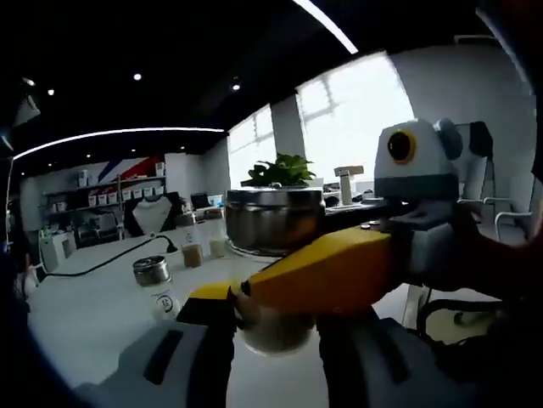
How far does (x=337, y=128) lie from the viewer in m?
2.279

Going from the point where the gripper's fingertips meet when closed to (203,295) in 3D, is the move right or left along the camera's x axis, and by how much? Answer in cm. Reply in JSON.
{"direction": "left", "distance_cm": 4.0}

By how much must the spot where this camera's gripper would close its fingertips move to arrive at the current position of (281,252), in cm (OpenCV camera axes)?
(0.4, -3.0, -5.2)

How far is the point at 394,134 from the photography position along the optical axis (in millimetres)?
109

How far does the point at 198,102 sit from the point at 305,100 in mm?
2016

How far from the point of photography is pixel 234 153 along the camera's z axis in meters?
4.168

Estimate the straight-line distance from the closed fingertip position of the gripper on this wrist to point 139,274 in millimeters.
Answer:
142

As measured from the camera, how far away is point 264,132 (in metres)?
3.338

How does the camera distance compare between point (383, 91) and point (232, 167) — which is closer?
point (383, 91)

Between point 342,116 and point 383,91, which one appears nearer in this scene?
point 383,91

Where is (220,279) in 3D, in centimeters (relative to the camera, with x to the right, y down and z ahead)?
(-10.5, 13.8, 29.5)

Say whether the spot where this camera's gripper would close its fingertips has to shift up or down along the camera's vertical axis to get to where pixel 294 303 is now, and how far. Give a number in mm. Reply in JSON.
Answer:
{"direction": "up", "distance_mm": 18}

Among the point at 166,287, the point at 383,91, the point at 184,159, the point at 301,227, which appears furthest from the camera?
the point at 184,159

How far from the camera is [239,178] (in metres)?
4.092

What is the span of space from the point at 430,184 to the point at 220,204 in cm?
365.4

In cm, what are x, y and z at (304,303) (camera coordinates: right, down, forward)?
(0.9, 3.2, 5.1)

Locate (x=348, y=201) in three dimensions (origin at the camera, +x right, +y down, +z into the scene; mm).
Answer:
(436, -15, 1044)

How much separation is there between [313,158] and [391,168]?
266.5cm

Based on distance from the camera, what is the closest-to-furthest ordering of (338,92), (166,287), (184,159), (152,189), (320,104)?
(166,287) → (338,92) → (320,104) → (152,189) → (184,159)

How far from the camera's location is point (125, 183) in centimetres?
344.4

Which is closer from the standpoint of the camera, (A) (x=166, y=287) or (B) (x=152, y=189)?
(A) (x=166, y=287)

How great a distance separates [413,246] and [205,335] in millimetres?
91

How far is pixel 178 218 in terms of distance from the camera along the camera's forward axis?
350mm

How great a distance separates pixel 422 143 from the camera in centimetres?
8.7

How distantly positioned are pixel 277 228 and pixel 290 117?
3.084 meters

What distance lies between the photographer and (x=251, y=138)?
364.7 centimetres

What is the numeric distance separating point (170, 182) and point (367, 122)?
4.865m
